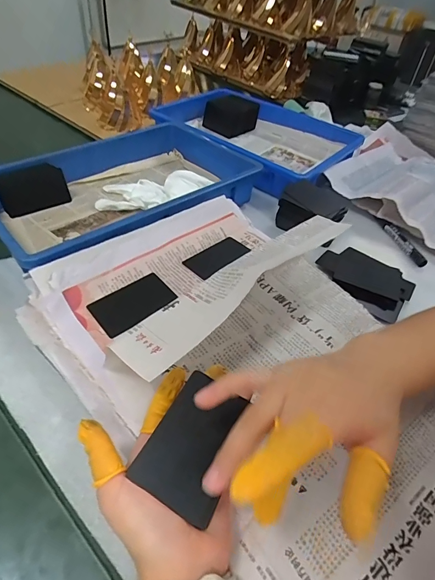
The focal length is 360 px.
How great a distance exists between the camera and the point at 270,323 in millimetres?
377

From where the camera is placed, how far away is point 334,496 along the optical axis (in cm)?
26.9

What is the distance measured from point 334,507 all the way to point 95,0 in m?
1.933

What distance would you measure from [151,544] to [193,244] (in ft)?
1.043

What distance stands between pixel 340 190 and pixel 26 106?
2.619ft

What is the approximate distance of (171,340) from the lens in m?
0.276

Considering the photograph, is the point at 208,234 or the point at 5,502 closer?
the point at 5,502

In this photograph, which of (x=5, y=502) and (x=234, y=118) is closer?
(x=5, y=502)

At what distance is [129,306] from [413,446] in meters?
0.295

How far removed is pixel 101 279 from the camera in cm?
39.5

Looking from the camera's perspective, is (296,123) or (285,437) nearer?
(285,437)

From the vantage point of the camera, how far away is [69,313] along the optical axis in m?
0.367

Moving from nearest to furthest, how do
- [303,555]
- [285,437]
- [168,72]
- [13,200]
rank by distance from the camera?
[285,437] → [303,555] → [13,200] → [168,72]

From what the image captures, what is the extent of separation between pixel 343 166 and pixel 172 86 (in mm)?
515

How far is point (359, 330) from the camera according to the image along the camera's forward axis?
1.253 feet

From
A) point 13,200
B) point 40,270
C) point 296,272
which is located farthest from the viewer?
point 13,200

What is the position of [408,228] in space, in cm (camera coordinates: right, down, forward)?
(28.9, -9.3, 54.6)

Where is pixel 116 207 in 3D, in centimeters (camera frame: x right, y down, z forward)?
(-15.8, -12.8, 55.7)

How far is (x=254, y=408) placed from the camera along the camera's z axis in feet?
0.712

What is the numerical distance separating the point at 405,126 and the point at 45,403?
0.850m

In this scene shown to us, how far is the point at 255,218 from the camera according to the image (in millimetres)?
584

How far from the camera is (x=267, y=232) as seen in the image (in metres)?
0.576

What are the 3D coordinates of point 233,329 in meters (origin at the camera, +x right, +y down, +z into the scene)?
(0.016, 0.040, 0.367)
